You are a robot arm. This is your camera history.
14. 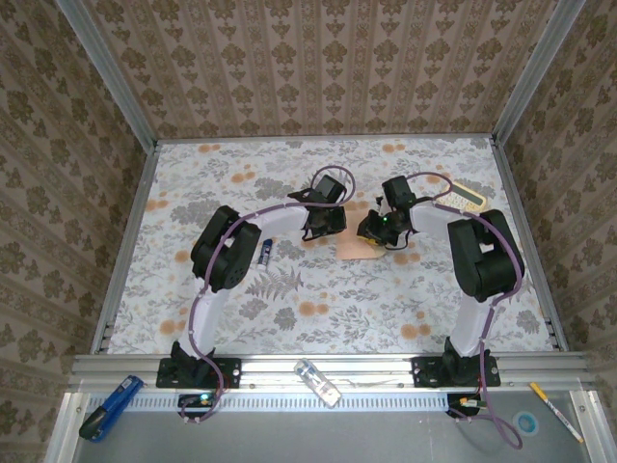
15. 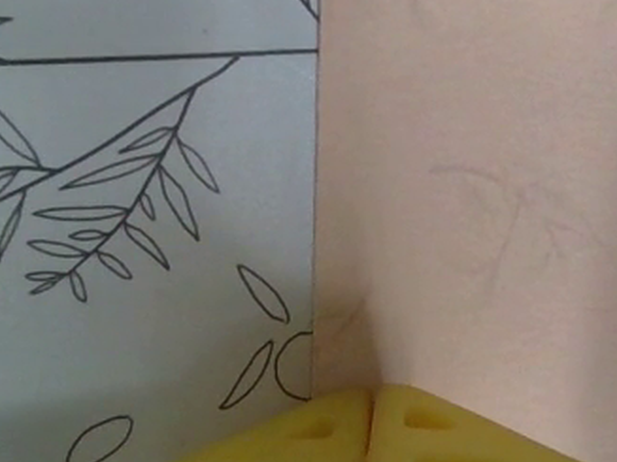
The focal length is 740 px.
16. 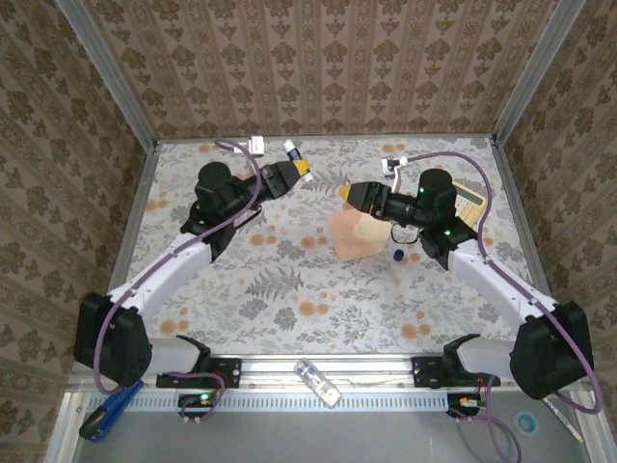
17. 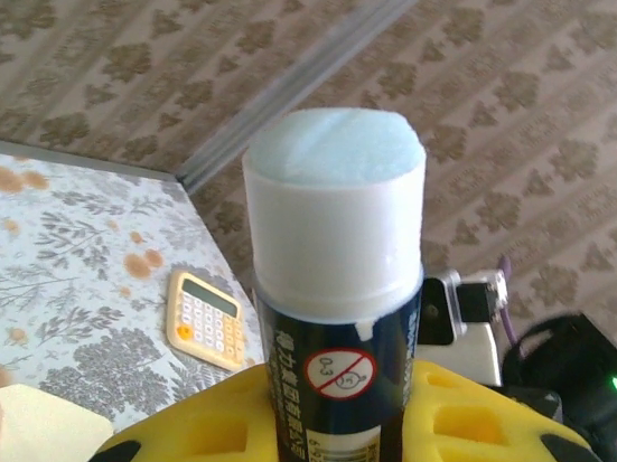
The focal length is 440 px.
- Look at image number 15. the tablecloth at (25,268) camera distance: 8 cm
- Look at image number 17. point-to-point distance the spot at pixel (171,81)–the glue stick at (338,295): 68 cm
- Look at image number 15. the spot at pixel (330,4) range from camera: 8 cm
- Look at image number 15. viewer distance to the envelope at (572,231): 10 cm
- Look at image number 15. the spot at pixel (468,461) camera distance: 7 cm
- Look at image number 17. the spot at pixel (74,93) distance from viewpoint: 58 cm
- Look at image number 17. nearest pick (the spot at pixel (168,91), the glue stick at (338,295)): the glue stick at (338,295)
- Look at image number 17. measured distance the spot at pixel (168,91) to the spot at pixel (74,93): 13 cm
